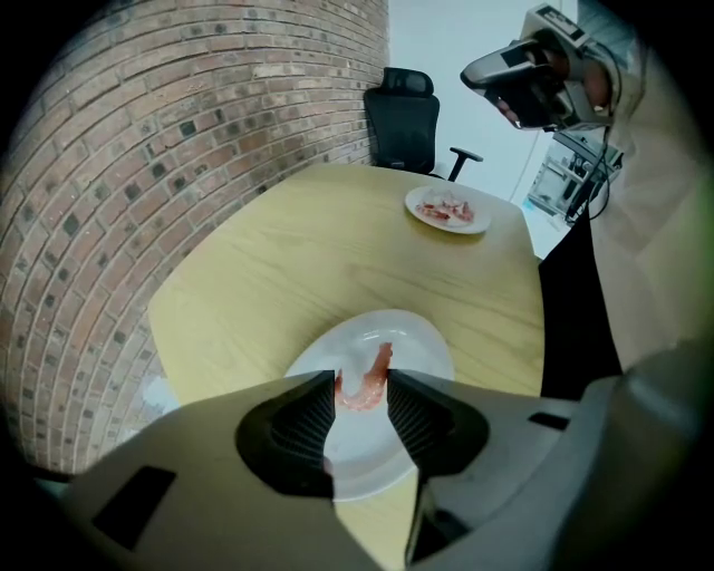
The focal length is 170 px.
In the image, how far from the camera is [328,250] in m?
0.227

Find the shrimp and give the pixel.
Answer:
(375, 366)

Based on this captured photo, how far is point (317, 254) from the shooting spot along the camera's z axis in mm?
224

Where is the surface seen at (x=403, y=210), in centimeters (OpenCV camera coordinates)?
(7.6, -13.3, 27.1)

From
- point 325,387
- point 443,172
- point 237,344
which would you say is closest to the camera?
point 325,387

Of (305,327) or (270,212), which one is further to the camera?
(270,212)

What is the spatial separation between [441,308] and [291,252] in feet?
0.682

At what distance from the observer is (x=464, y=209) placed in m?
0.255

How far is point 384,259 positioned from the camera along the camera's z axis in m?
0.210

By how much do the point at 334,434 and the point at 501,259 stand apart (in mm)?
288

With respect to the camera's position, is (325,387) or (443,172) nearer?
(325,387)

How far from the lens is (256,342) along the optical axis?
160 mm

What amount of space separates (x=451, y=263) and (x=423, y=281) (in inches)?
2.00

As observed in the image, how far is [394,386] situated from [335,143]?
1.010 metres

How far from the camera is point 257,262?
227 mm

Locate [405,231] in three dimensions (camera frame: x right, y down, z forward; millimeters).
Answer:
(69, -83, 238)

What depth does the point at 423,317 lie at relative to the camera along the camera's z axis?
0.162m

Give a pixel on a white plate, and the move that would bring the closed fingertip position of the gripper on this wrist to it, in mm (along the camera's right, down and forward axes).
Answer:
(415, 340), offset (43, -5, 33)

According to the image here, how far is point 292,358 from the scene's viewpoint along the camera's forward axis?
0.491ft
